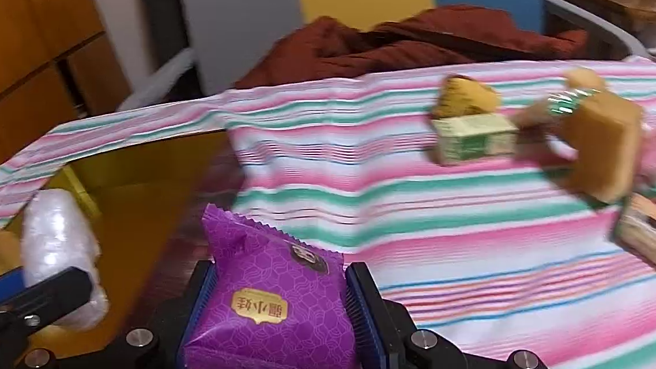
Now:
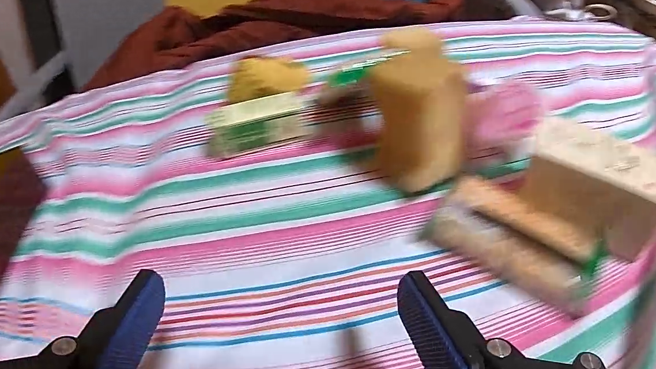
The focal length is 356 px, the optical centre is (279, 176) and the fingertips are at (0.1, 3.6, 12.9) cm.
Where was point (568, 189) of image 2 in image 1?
out of view
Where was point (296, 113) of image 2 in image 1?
[510, 131]
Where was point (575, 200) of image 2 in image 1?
out of view
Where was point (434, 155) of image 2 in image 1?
[619, 177]
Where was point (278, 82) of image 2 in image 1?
[483, 102]
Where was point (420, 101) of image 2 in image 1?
[619, 133]
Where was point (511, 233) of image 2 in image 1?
out of view
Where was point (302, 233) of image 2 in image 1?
[531, 230]
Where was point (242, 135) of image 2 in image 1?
[466, 146]
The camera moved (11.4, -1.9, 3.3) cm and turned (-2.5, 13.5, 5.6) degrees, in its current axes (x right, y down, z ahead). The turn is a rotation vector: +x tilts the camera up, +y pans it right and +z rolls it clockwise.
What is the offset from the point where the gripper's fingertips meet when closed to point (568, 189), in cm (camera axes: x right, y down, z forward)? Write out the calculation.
Same point in image 1: out of view, so can't triangulate
Depth by eye ≈ 14.3 cm
Right of the camera ≈ 15.5 cm
Down from the camera ≈ 0.7 cm
Offset = (right, down, depth) - fingertips = (15.5, 0.7, 14.3) - (0.1, 3.6, 12.9) = (15.4, -2.9, 1.4) cm
Would the fingertips close on that exact spot? no
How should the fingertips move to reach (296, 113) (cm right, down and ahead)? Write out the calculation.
Same point in image 1: (510, 131)
Lens distortion: too large to triangulate
Depth by eye ≈ 25.6 cm
Right of the camera = (x - centre x) × depth / focal length = (296 - 279) × 25.6 / 356 = 1.2 cm
Down from the camera = (y - centre y) × depth / focal length = (113 - 176) × 25.6 / 356 = -4.5 cm
Offset = (right, down, depth) - fingertips = (1.2, -4.5, 25.6) - (0.1, 3.6, 12.9) = (1.1, -8.1, 12.7) cm
Would the fingertips close on that exact spot? no
